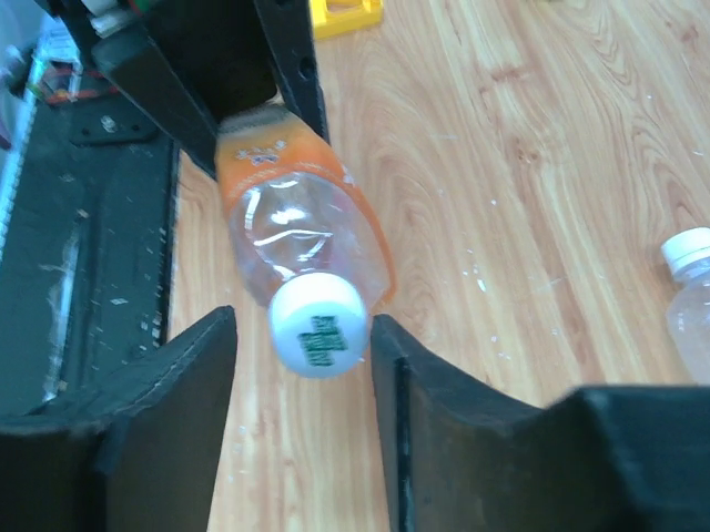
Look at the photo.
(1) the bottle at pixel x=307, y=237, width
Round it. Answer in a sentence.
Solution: In reality, the bottle at pixel x=307, y=237 is 6cm wide.
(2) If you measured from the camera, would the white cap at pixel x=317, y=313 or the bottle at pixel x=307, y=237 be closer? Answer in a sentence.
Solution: Between the white cap at pixel x=317, y=313 and the bottle at pixel x=307, y=237, the one more in the foreground is the white cap.
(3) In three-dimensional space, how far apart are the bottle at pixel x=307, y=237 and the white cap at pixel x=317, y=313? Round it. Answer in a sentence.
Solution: The 3D distance between the bottle at pixel x=307, y=237 and the white cap at pixel x=317, y=313 comes to 4cm.
